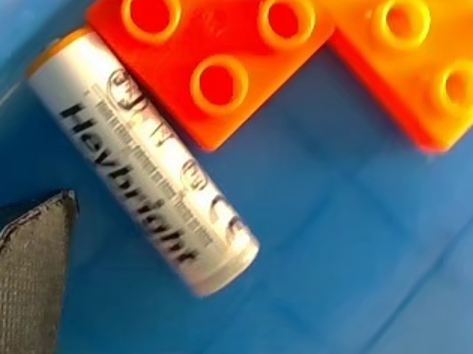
Prompt: How broad is the white battery?
Response: I'd estimate 0.5 inches.

Prompt: From the camera, how far is the white battery?
Response: The depth is 3.7 inches.

Prompt: The white battery, length end to end?
Response: That's around 1.8 inches.

